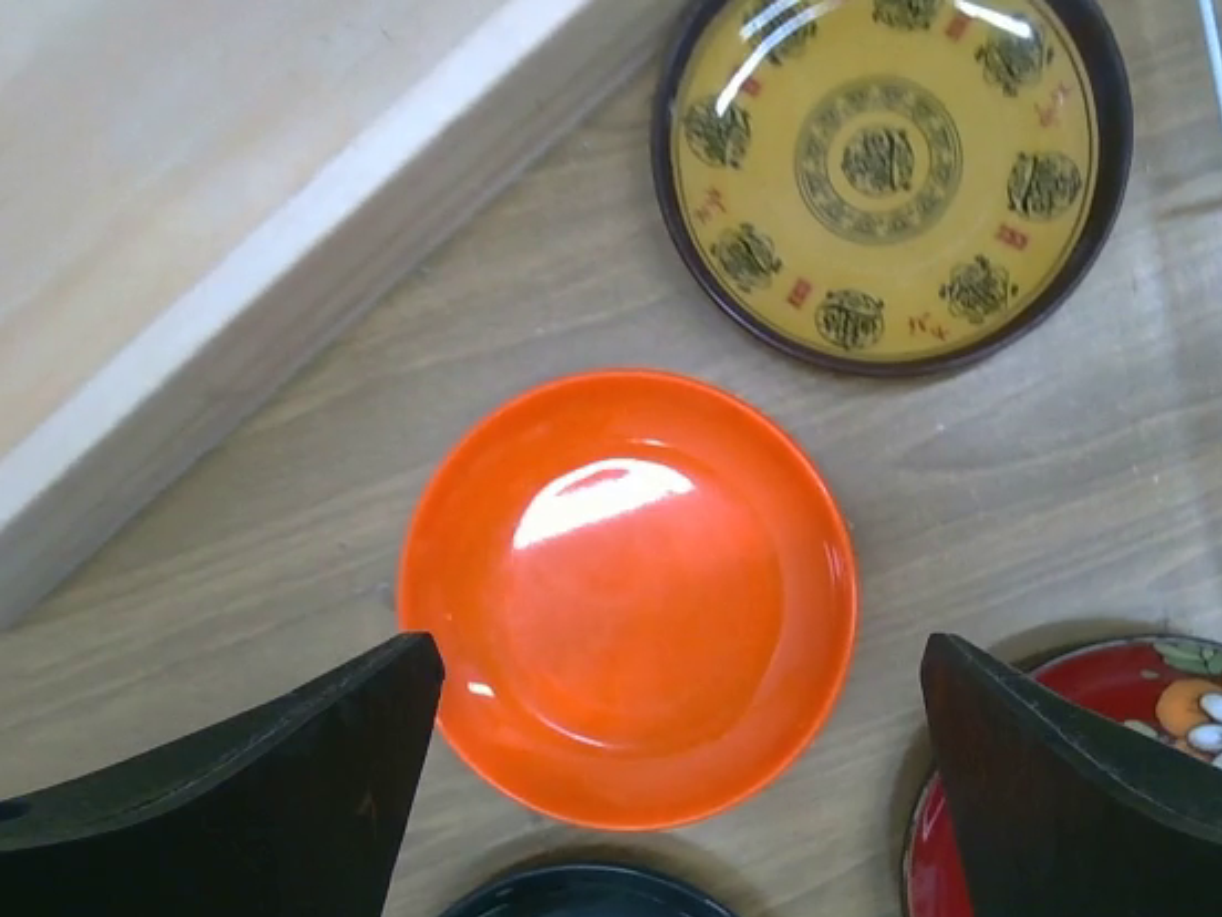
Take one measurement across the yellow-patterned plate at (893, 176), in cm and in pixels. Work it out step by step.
Real size ≈ 14.8 cm
Edges: (658, 187), (1123, 187)
Size in pixels = 1123 - 658 = 465 px
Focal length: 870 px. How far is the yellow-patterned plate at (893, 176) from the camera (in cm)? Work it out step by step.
Depth = focal length × real size / size in pixels = 870 × 14.8 / 465 = 27.7 cm
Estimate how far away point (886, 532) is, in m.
0.296
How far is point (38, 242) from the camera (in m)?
0.302
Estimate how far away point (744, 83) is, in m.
0.285
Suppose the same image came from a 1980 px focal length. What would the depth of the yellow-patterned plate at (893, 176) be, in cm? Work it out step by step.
Depth = focal length × real size / size in pixels = 1980 × 14.8 / 465 = 63.0 cm
